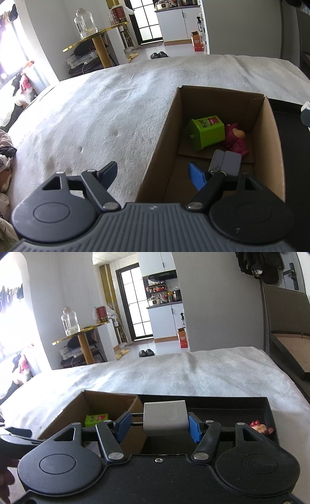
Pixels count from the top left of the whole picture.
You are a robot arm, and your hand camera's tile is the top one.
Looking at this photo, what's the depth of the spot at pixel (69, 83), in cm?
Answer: approximately 78 cm
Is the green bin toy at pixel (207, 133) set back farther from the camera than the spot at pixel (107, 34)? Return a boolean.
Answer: false
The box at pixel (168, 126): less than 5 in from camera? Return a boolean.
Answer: false
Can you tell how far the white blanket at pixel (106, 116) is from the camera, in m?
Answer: approximately 0.38 m
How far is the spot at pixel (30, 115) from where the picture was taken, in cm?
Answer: approximately 65 cm
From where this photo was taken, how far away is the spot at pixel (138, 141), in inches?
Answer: approximately 11 in
